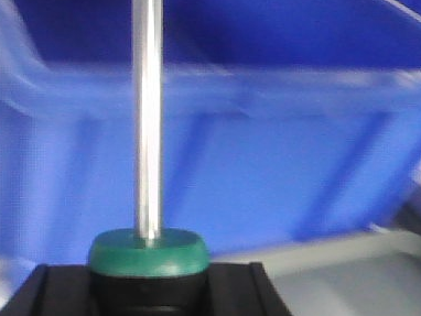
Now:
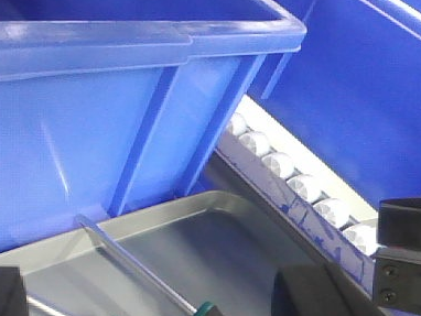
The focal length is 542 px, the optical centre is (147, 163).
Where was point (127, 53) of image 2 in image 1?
[359, 98]
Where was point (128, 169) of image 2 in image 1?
[328, 200]
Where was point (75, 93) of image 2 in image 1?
[304, 129]
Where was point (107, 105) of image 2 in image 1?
[326, 141]
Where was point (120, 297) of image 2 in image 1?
out of view
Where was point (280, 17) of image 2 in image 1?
out of view
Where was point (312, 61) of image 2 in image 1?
out of view
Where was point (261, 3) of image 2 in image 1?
out of view
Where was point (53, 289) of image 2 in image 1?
hidden
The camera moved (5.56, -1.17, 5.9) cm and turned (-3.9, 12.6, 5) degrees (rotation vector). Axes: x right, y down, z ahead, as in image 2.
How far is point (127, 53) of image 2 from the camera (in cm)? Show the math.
In image 1: (359, 98)
Lens distortion: small
Without the rotation = (359, 98) rotated by (3.9, -12.6, -5) degrees = (225, 53)
Shift in x = 225 - 127 = 98 px
Pixels from centre = 225 - 147 = 78 px
Depth = (focal length * move right - pixels from centre * move ahead) / shift = (542 * 5.56 - 78 * 5.9) / 98 = (3013.52 - 460.2) / 98 = 2553.32 / 98 = 26.1 cm
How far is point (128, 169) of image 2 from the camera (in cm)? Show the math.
In image 1: (328, 200)
Lens distortion: small
Without the rotation = (328, 200) rotated by (3.9, -12.6, -5) degrees = (203, 152)
Shift in x = 203 - 128 = 75 px
Pixels from centre = 203 - 147 = 56 px
Depth = (focal length * move right - pixels from centre * move ahead) / shift = (542 * 5.56 - 56 * 5.9) / 75 = (3013.52 - 330.4) / 75 = 2683.12 / 75 = 35.8 cm
